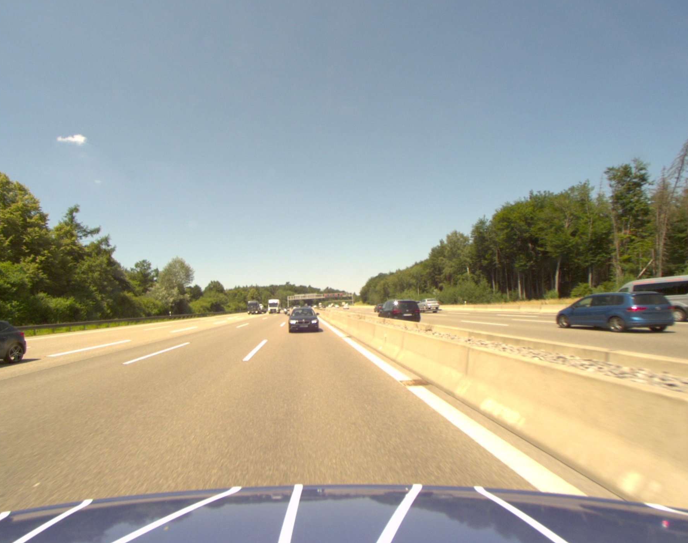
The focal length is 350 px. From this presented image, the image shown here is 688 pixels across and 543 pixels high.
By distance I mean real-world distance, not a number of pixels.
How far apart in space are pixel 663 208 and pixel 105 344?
90.1 meters

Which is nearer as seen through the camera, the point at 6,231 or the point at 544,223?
the point at 6,231

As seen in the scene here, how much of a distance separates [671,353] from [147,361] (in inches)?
595

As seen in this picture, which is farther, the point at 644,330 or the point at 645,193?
the point at 645,193

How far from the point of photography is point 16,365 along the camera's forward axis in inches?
382

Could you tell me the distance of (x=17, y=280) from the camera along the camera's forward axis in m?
27.1

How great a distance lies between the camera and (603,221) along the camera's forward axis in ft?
241

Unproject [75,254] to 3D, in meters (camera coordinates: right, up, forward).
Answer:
(-44.21, 2.85, 52.56)

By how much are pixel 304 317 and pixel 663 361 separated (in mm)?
16736

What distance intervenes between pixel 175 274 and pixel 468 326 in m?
55.9

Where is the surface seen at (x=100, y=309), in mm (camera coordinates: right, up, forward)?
(-29625, -4497, 38428)

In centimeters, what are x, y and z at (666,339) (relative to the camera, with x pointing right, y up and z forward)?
(1101, -251, 1368)

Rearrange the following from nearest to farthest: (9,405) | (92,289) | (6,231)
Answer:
(9,405), (6,231), (92,289)

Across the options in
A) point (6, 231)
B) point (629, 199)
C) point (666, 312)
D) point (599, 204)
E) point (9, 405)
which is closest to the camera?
point (9, 405)

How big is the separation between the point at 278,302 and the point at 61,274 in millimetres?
46003

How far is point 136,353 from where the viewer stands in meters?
12.4

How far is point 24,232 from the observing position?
33616mm

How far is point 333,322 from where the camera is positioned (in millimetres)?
27140

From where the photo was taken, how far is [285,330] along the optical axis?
22939mm

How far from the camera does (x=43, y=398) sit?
600 cm

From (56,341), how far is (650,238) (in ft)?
271

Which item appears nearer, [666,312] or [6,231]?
[666,312]

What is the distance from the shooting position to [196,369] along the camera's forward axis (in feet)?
29.6
